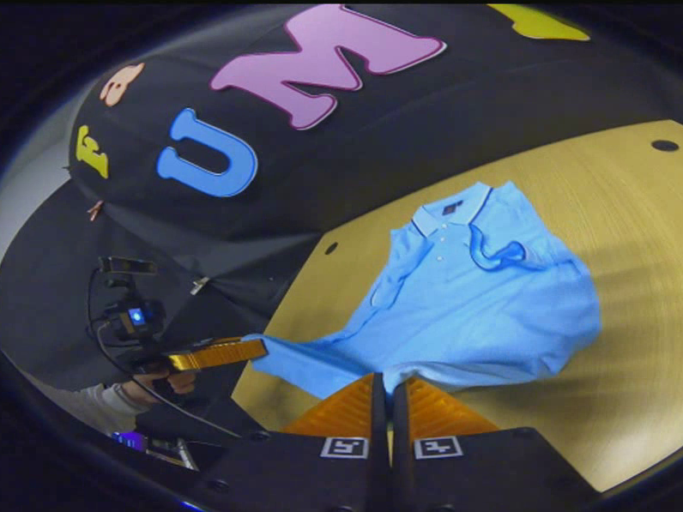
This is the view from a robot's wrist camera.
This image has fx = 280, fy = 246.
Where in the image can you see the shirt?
(472, 305)
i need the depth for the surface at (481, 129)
17.3in
